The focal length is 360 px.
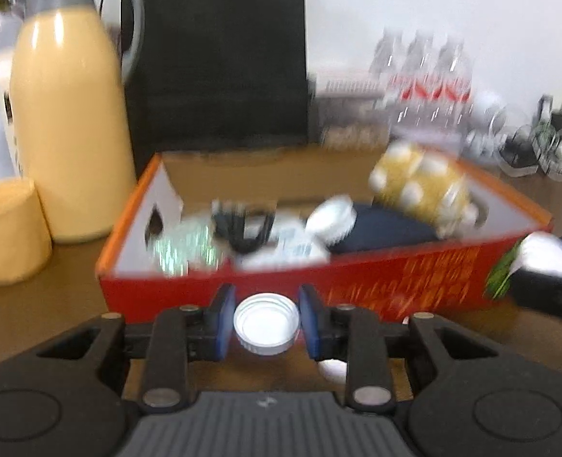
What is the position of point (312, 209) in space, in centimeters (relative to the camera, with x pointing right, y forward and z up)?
(3.7, 42.0, 2.2)

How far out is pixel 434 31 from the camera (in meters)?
0.538

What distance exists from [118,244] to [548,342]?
1.058 feet

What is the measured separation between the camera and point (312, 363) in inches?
8.66

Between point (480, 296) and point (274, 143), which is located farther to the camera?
point (274, 143)

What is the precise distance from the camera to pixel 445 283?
0.735 ft

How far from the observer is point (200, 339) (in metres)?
0.095

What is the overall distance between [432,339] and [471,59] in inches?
26.85

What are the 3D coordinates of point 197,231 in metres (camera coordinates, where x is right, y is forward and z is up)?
(-0.062, 0.264, -0.002)

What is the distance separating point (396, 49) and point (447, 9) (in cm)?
15.6

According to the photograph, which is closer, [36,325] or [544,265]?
[544,265]

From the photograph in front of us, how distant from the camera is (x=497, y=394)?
56 millimetres

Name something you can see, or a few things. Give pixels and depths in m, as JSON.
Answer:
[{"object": "red cardboard box", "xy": [367, 284], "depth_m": 0.208}, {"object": "small white screw cap", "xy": [265, 332], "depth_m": 0.123}]

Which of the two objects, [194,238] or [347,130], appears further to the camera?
[347,130]

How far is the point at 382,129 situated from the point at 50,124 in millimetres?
424

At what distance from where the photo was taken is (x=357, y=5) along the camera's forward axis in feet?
1.672

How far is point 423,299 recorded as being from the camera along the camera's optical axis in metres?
0.228

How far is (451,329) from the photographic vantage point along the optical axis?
89 millimetres
